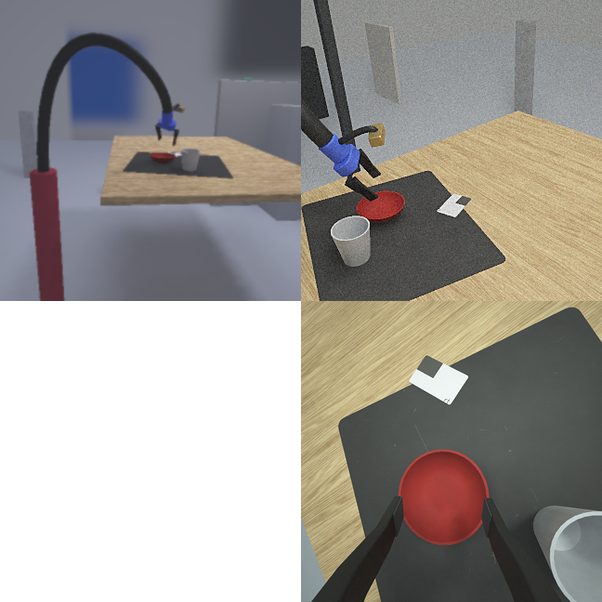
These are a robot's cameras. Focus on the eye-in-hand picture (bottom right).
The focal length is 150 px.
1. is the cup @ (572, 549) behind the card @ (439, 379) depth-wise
No.
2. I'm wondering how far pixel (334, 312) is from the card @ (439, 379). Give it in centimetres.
Roughly 28.4 centimetres.
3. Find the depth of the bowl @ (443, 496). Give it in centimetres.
Roughly 22.1 centimetres.
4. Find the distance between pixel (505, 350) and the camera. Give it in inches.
Roughly 9.3 inches.
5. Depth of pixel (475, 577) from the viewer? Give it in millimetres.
Roughly 203 millimetres.
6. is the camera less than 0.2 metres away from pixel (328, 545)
No.
